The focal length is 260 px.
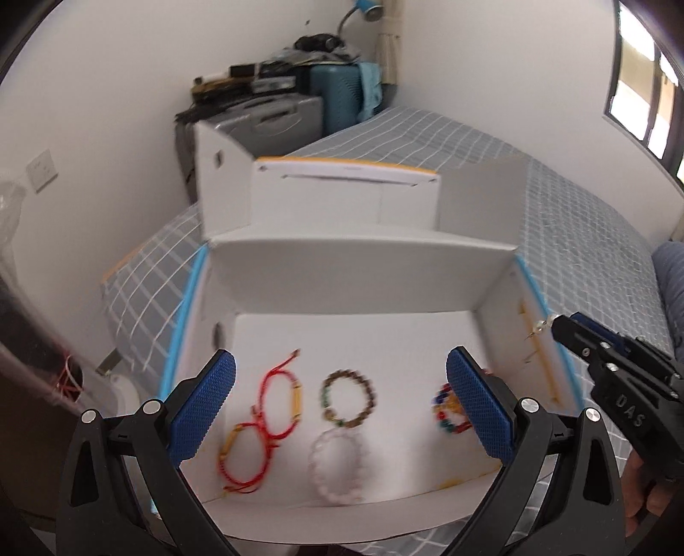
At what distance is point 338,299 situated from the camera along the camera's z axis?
296 mm

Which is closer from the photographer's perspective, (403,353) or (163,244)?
(403,353)

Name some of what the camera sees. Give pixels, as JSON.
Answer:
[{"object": "grey checked bedspread", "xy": [577, 240]}, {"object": "brown bead bracelet", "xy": [349, 398]}, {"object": "multicoloured bead bracelet", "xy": [447, 411]}, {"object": "white bead bracelet", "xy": [336, 466]}]

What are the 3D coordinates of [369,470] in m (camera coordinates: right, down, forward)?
(0.028, 0.183, 0.206)

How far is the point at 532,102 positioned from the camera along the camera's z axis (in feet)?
2.238

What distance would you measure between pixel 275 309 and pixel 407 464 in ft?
0.743

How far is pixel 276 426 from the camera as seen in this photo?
22.8cm

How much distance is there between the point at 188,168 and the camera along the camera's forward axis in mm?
645

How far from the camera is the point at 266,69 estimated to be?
2.147 ft

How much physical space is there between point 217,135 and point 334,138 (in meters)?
0.618

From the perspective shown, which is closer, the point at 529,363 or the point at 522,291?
the point at 529,363

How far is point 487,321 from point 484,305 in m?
0.024

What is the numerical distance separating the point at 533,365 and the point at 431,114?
3.726 ft

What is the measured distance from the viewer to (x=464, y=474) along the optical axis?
199 mm

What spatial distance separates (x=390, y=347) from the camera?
0.975 feet

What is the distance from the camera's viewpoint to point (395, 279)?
0.909 feet

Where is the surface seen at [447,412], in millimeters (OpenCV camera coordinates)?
(118, 144, 245)
